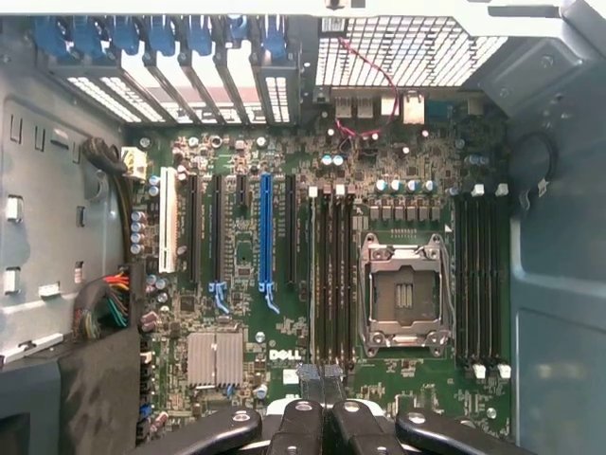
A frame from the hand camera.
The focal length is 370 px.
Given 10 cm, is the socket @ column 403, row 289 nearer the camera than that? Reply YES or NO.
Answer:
NO
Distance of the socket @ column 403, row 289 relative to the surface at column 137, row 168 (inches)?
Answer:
9.5 in or so.
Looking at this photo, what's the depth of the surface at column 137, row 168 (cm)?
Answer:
The depth is 30.2 cm.
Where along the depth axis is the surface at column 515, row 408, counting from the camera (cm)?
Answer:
30.9 cm, roughly.
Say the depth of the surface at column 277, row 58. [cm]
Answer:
That's 21.1 cm.
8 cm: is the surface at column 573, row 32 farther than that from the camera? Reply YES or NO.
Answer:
YES
